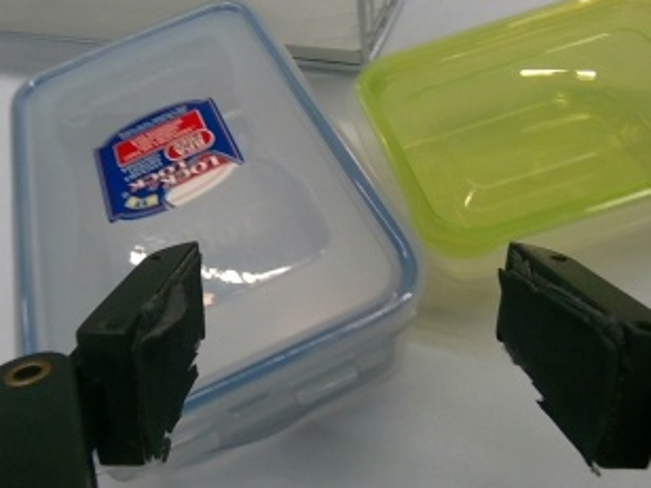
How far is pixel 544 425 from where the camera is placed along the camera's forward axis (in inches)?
6.73

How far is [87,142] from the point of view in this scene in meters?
0.200

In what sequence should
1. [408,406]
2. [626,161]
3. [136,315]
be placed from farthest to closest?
[626,161]
[408,406]
[136,315]

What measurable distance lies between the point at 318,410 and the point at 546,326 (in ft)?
0.395

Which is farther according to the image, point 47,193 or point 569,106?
point 569,106

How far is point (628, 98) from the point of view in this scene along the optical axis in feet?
0.763

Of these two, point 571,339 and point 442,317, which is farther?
point 442,317

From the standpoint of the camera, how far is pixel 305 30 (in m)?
0.301

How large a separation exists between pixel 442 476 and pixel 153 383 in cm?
13.2

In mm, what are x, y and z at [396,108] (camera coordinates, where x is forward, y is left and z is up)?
(214, -33, 63)

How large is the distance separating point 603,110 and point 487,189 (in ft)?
0.252

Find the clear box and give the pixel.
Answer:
[203, 216]

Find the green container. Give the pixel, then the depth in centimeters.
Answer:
[550,121], 23.9 centimeters

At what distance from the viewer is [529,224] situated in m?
0.159

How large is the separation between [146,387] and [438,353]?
0.143 meters

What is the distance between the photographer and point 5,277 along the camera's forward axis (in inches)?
9.69

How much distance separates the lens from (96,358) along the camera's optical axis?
6.7 centimetres

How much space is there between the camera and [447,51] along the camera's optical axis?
21.4 centimetres

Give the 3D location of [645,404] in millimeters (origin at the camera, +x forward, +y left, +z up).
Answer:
(69, -47, -24)
